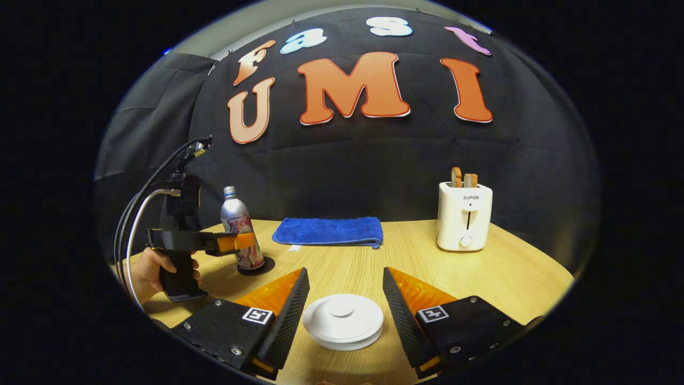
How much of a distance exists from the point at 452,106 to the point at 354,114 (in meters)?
0.33

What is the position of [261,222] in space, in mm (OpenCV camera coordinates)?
(-356, 125, 680)

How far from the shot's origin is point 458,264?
269mm

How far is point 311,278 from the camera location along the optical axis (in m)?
0.30

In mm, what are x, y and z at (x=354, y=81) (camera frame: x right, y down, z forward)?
(37, -433, 437)

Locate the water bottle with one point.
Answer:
[241, 229]

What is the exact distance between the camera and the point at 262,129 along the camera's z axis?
57.0 centimetres

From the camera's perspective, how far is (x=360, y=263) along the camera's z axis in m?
0.35

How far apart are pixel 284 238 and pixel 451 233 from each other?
45.6 centimetres

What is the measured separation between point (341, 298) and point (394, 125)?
51.5cm

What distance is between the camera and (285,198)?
0.65 meters

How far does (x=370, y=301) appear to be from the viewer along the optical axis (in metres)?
0.16

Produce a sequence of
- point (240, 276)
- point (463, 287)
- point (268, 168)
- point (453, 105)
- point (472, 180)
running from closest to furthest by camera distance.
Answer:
point (463, 287) < point (240, 276) < point (472, 180) < point (453, 105) < point (268, 168)

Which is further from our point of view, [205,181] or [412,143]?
[205,181]

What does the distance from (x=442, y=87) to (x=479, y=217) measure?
0.46 m

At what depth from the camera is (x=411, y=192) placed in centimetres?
53.1

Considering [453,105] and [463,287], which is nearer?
[463,287]

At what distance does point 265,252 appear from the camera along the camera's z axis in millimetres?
408
